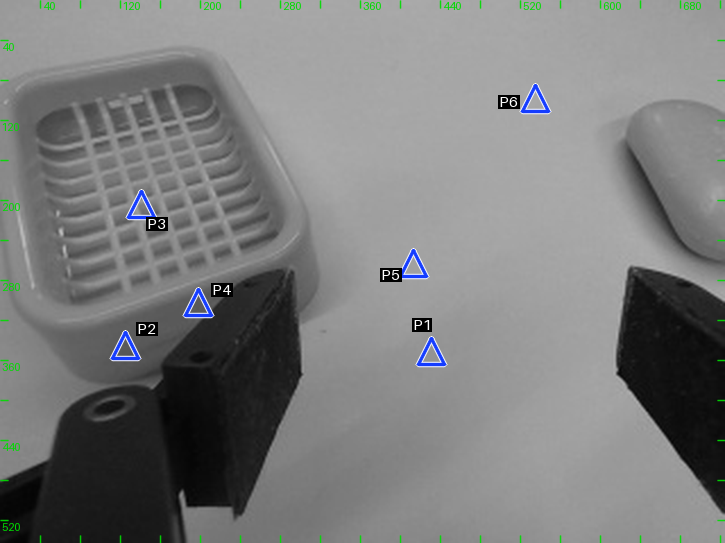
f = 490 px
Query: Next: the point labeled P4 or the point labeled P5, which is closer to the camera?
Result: point labeled P4
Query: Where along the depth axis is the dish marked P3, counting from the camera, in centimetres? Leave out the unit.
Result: 18.0
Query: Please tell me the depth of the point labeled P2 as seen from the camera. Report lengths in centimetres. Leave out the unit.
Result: 14.7
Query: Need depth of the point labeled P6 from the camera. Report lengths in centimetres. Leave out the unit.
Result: 25.3
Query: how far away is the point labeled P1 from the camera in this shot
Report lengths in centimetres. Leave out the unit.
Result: 16.8
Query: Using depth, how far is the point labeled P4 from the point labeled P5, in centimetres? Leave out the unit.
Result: 8.0
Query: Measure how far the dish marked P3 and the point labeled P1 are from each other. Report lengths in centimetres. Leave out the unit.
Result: 11.4
